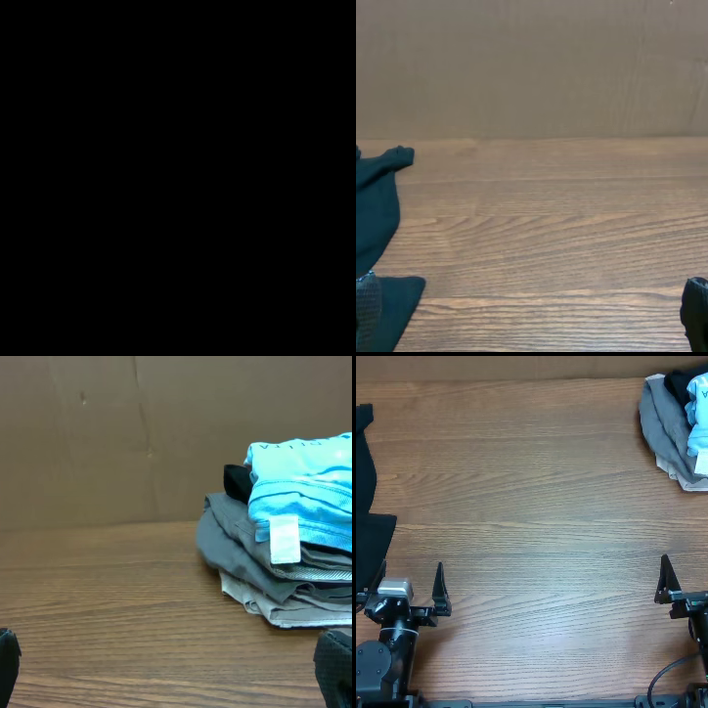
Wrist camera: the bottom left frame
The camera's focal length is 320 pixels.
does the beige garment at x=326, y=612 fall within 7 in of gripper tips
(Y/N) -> N
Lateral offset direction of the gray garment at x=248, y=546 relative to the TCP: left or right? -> right
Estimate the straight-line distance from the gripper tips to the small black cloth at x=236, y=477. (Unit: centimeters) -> 39.1 cm
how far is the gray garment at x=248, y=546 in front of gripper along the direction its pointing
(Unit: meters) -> 0.248 m
